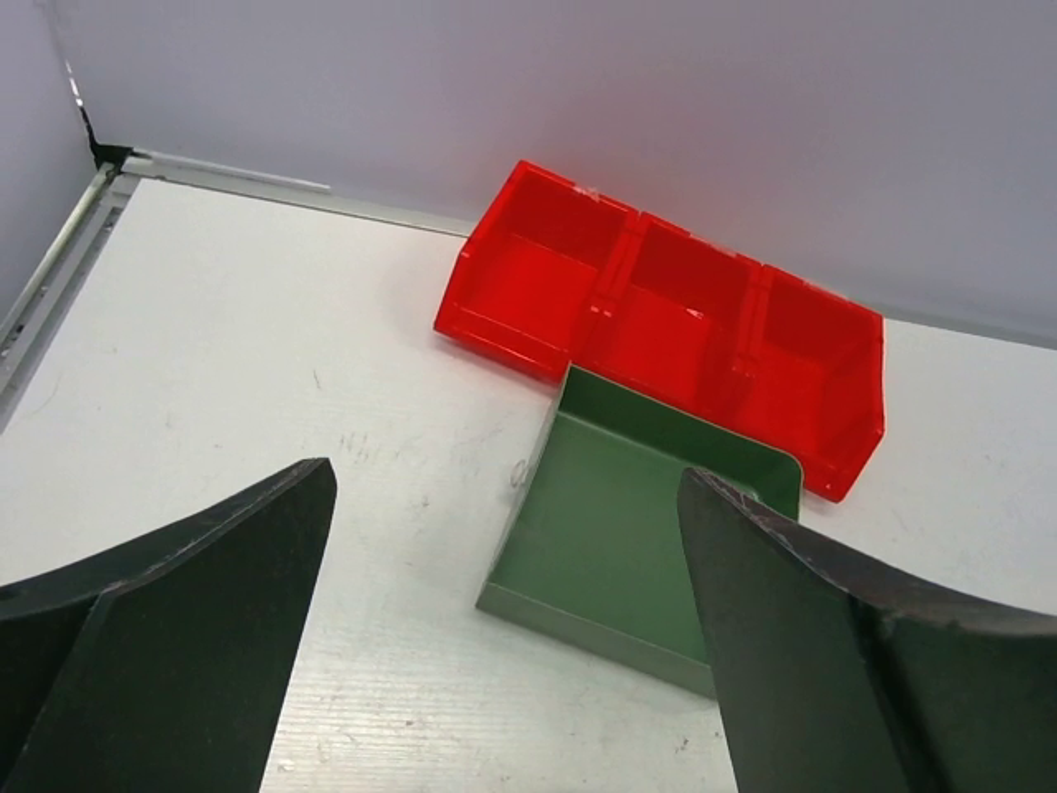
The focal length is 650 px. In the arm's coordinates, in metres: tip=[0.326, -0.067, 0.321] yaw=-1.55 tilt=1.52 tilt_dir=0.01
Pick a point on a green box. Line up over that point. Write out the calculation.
Green box: at (588, 570)
Where the gripper would land: (398, 720)
Gap right in the picture ≈ 0.123 m
Gap up in the picture ≈ 0.106 m
Picture right, in the arm's axes = (cos(yaw), sin(yaw)) = (cos(-1.55), sin(-1.55)) = (0.021, -1.000)
Picture up, in the arm's axes = (-sin(yaw), cos(yaw)) = (1.000, 0.021)
Move = gap right × picture right + gap up × picture up = 0.123 × (0.021, -1.000) + 0.106 × (1.000, 0.021) = (0.109, -0.121) m
Goal = tip + move = (0.326, -0.067) + (0.109, -0.121) = (0.435, -0.188) m
Distance to move = √(0.109² + (-0.121)²) = 0.163 m
Lined up before moving (within 0.02 m)? 0.163 ≥ 0.02, so no
